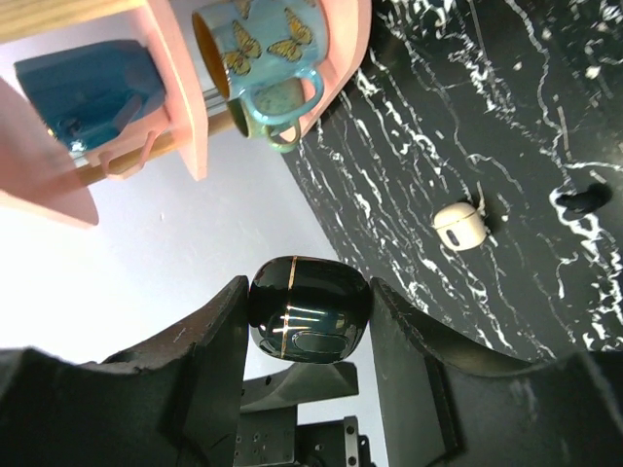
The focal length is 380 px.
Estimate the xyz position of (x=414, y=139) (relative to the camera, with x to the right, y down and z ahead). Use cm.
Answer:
(10.1, -10.0, 38.9)

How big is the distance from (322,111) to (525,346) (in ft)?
1.189

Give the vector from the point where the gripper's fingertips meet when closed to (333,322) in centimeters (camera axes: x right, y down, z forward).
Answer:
(0.8, 1.0, -1.8)

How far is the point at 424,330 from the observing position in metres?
0.091

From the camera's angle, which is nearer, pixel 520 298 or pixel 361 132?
pixel 520 298

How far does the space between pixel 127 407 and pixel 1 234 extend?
865 mm

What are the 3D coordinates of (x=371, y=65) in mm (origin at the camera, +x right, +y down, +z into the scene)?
(58, -179, 394)

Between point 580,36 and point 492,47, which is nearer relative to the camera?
point 580,36

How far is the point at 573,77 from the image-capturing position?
0.741ft

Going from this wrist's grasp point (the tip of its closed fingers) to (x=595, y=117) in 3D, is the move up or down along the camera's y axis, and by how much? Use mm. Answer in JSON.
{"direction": "up", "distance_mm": 91}

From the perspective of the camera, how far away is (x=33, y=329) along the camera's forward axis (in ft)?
2.261

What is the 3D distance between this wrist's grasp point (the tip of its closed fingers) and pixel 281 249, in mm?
664

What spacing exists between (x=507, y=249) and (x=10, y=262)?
82.4 centimetres

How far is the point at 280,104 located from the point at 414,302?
1.101 ft

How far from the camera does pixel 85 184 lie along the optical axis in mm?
562

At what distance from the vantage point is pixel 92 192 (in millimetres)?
753

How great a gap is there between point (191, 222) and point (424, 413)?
76.6 centimetres

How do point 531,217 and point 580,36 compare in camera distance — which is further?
point 531,217

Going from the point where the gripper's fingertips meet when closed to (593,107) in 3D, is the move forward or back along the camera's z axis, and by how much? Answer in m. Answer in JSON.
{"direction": "forward", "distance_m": 0.075}

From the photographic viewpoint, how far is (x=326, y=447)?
0.895 feet

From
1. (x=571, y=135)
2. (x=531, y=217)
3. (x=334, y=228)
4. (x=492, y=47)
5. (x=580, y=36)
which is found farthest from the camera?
(x=334, y=228)

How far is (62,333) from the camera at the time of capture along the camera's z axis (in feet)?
2.290

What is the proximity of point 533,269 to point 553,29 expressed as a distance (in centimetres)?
18.7

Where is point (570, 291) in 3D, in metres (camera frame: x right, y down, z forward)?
(0.204, 0.043, 0.301)

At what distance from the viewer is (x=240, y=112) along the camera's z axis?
52.6 cm

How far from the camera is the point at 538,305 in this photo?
33.9 centimetres

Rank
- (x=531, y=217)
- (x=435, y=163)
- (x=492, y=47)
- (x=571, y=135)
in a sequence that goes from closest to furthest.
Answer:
1. (x=571, y=135)
2. (x=492, y=47)
3. (x=531, y=217)
4. (x=435, y=163)
